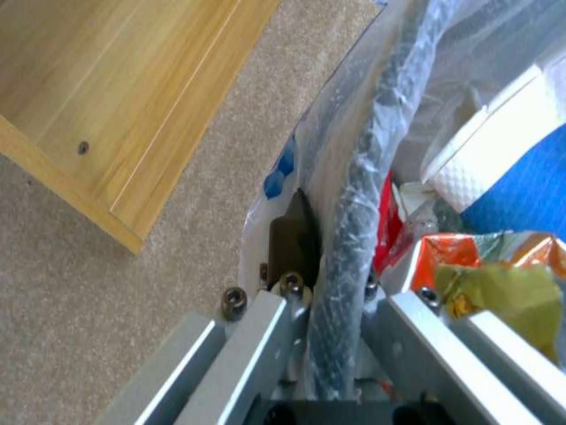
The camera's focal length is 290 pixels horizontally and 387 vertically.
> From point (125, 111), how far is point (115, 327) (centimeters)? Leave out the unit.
21.1
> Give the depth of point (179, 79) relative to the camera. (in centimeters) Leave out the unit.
37.9
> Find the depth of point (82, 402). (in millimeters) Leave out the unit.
353
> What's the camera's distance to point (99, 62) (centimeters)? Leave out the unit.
38.0
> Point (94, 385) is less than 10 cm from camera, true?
No
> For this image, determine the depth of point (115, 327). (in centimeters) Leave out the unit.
37.9
